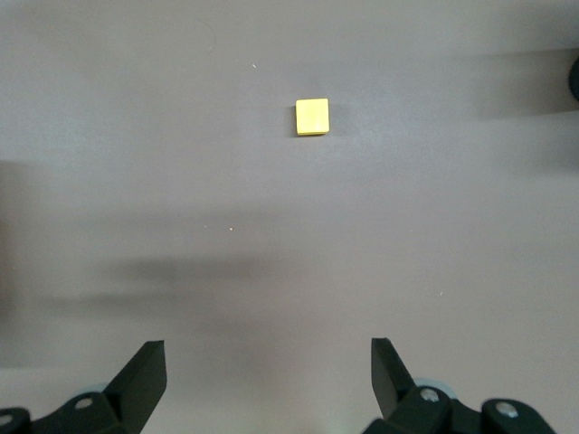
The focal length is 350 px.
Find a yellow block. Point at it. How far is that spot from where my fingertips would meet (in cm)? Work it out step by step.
Where the fingertips would meet: at (268, 345), depth ~ 16.4 cm
Yellow block: at (312, 112), depth ~ 53.9 cm
Ahead = object depth - fingertip depth = 53.9 - 16.4 = 37.5 cm
Right of the fingertips ~ 4.3 cm
Down from the fingertips ~ -22.3 cm
Distance = sqrt(ahead**2 + right**2 + down**2) = sqrt(37.5**2 + 4.3**2 + (-22.3)**2) = 43.8 cm
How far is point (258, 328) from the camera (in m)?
0.646
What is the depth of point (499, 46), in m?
0.563
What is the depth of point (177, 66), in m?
0.579
